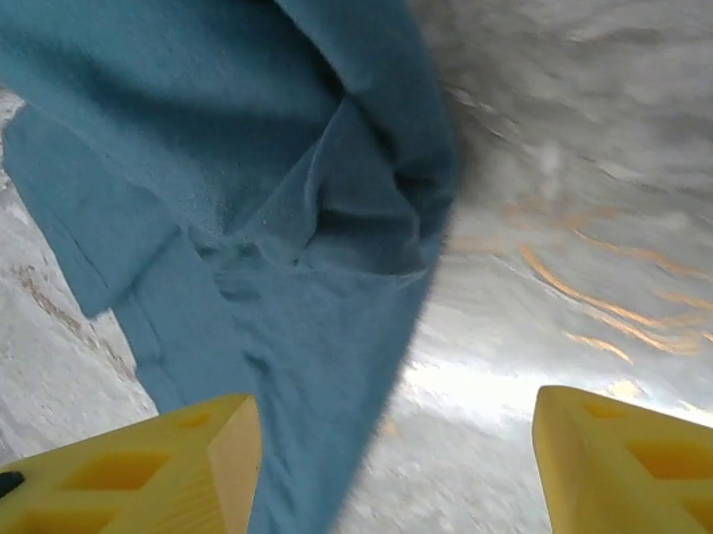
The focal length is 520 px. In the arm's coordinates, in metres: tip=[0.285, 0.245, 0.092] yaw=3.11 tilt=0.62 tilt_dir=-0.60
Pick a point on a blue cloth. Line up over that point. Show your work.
Blue cloth: at (231, 157)
Spot straight below the gripper: (522, 306)
Error right in the image ≈ -0.057 m
Error up in the image ≈ 0.047 m
Image right, in the arm's axes = (cos(yaw), sin(yaw)) = (cos(3.11), sin(3.11)) = (-1.000, 0.032)
Image up, in the arm's axes = (-sin(yaw), cos(yaw)) = (-0.032, -1.000)
Move = error right × image right + error up × image up = -0.057 × (-1.000, 0.032) + 0.047 × (-0.032, -1.000) = (0.055, -0.049) m
New position = tip + move = (0.285, 0.245) + (0.055, -0.049) = (0.340, 0.196) m
Distance to move = √(0.055² + (-0.049)²) = 0.074 m
Lined up before moving (within 0.02 m)? 0.074 ≥ 0.02, so no
